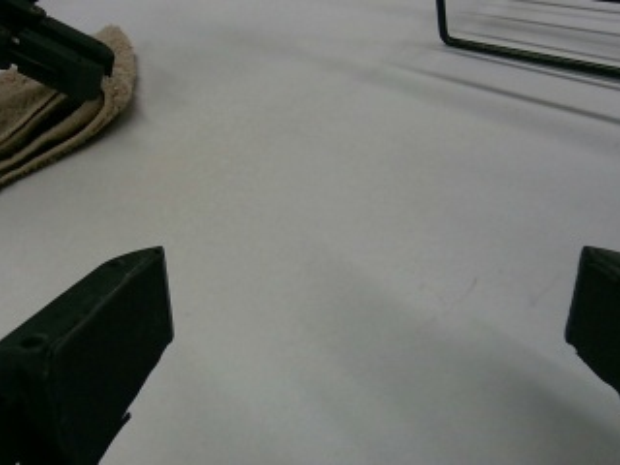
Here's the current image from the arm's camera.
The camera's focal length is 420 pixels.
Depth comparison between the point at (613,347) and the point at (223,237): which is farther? The point at (223,237)
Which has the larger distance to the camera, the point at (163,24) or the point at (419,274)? The point at (163,24)
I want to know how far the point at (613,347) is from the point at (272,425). 96 mm
